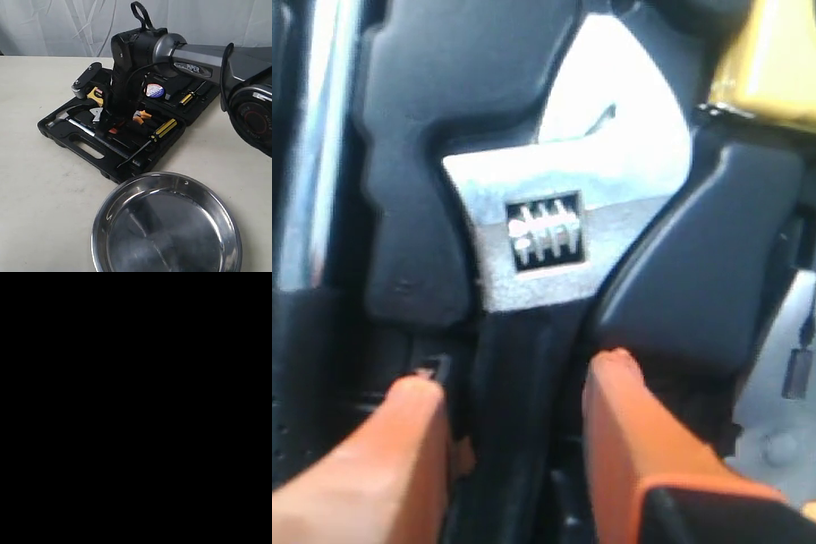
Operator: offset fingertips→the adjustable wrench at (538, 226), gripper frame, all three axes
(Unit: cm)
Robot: 0.3 cm to the right / 3.8 cm up / 0.2 cm back.
